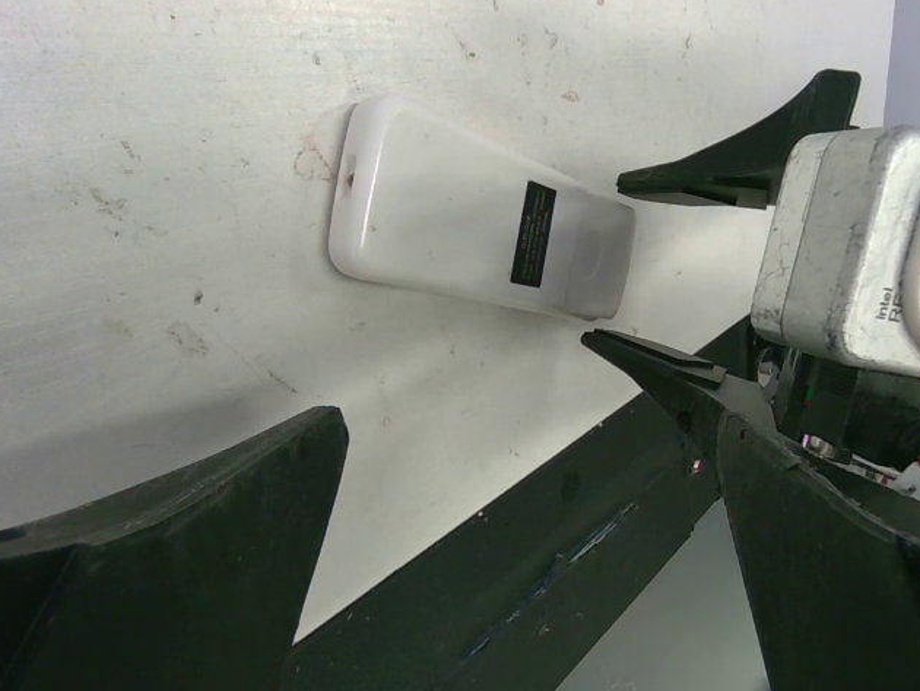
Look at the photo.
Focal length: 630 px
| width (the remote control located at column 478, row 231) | 0.05m |
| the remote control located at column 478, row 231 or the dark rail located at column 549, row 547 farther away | the dark rail |
